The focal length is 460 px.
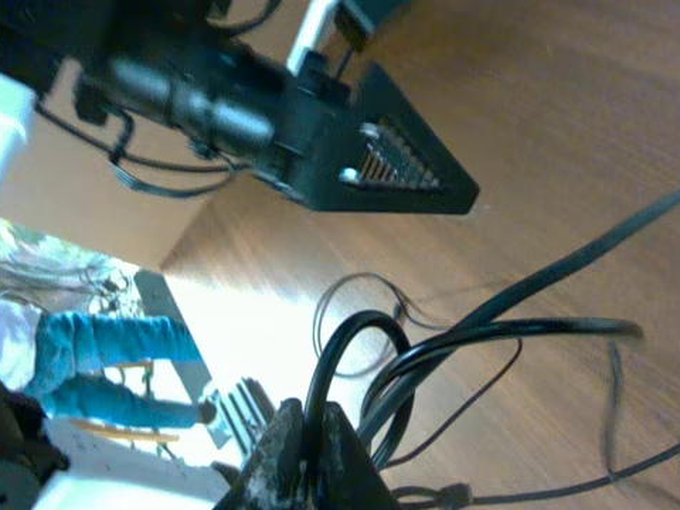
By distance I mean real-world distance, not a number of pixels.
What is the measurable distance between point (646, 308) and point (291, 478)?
46.1 cm

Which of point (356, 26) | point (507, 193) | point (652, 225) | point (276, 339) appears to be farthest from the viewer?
point (276, 339)

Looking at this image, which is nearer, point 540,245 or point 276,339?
point 540,245

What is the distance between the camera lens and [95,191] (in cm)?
74.1

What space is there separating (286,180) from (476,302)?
36.5 cm

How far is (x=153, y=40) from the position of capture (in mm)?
214

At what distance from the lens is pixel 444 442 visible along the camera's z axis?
487mm

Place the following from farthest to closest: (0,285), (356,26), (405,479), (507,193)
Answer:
(0,285) → (507,193) → (405,479) → (356,26)

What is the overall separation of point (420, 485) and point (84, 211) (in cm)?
65.7

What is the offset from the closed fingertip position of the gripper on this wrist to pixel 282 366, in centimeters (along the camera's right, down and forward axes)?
(-7.6, 12.1, 54.6)

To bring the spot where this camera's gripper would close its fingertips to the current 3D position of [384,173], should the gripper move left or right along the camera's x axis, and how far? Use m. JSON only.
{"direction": "right", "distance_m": 0.025}

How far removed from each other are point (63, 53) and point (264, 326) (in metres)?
0.53

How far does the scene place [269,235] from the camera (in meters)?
0.74

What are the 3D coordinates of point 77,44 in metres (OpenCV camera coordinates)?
(-0.112, -0.090, 0.188)

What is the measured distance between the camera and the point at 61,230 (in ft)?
2.44

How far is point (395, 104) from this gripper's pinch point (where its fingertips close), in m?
0.15

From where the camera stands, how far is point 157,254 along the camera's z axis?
2.889 ft

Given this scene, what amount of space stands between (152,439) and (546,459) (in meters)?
1.41

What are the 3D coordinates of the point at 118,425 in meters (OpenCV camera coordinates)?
(-0.685, 0.527, 1.379)

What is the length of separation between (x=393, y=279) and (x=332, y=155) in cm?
40.5

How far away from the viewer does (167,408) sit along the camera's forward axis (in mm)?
1520

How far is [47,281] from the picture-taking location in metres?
2.36

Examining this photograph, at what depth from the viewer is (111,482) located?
298 mm

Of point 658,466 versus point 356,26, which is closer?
point 356,26

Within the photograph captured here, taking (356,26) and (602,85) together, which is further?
(602,85)

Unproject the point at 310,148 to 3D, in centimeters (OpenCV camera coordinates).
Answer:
(-1.3, -4.7, 20.1)

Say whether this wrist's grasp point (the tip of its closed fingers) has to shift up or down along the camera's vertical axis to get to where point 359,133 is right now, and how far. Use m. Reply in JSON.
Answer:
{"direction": "up", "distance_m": 0.086}
